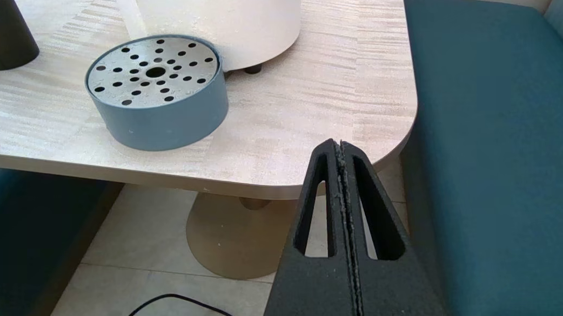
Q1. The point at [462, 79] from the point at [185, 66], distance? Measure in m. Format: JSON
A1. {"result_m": 0.826}

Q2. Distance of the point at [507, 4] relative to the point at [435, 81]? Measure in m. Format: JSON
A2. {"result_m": 0.618}

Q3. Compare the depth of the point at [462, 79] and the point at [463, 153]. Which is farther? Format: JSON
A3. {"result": "point at [462, 79]"}

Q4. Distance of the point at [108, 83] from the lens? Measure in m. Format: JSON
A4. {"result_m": 0.322}

